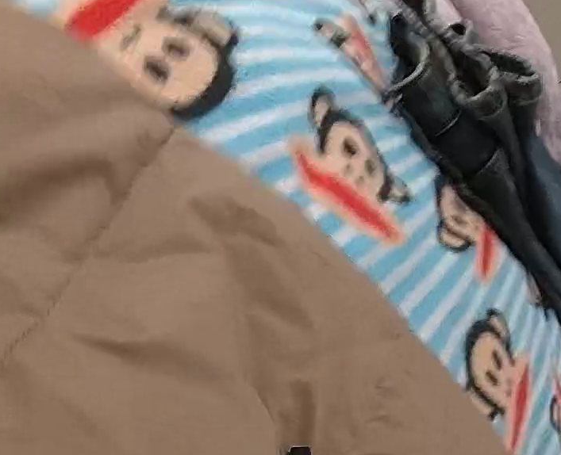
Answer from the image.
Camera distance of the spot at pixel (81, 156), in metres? 0.105 m
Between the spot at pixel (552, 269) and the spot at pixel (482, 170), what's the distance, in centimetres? 10.7 cm
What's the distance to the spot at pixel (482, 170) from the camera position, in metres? 0.292 m
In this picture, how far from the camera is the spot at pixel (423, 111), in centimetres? 28.5 cm
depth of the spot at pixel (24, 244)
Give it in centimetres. 8.9 cm
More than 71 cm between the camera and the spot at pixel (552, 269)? nope
